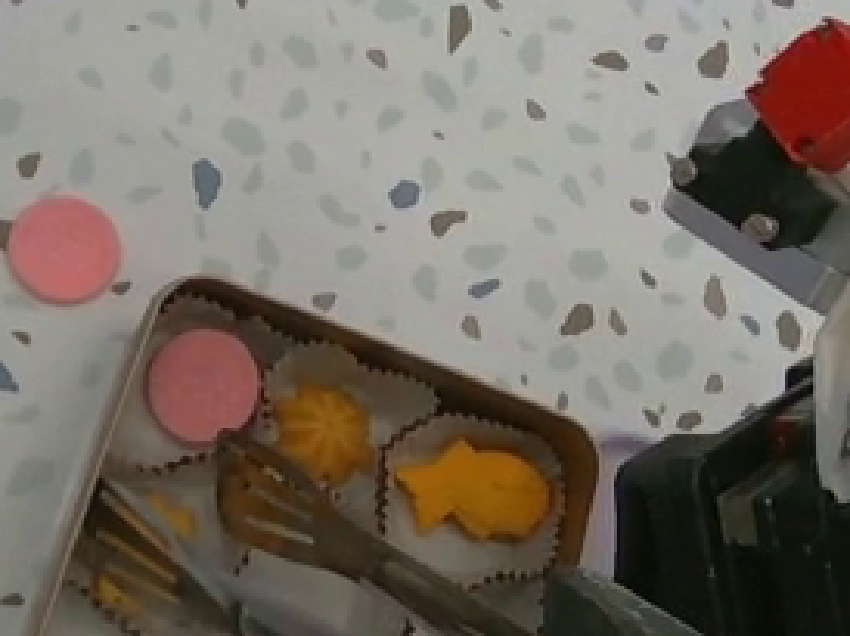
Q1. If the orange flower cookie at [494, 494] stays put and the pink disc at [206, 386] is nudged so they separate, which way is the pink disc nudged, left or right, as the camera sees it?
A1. Left

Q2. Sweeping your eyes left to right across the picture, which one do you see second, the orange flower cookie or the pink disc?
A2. The orange flower cookie

